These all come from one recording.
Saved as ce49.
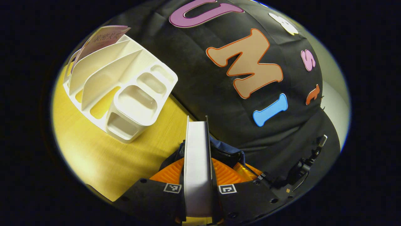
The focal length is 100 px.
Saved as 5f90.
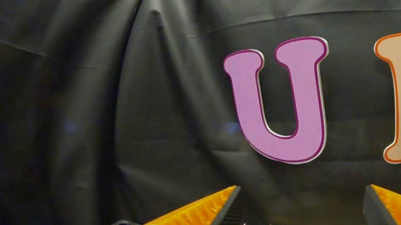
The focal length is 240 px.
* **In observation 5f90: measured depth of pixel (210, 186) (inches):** 27.2
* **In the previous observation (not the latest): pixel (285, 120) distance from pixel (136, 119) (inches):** 33.7
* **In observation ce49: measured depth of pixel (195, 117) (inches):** 25.0
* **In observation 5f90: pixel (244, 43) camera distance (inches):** 22.6
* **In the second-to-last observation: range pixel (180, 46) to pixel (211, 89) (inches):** 11.0
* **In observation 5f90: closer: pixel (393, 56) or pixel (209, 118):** pixel (393, 56)
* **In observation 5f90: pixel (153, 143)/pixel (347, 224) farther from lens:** pixel (153, 143)
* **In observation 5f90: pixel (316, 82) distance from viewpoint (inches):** 15.5
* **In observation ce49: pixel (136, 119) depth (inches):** 6.0
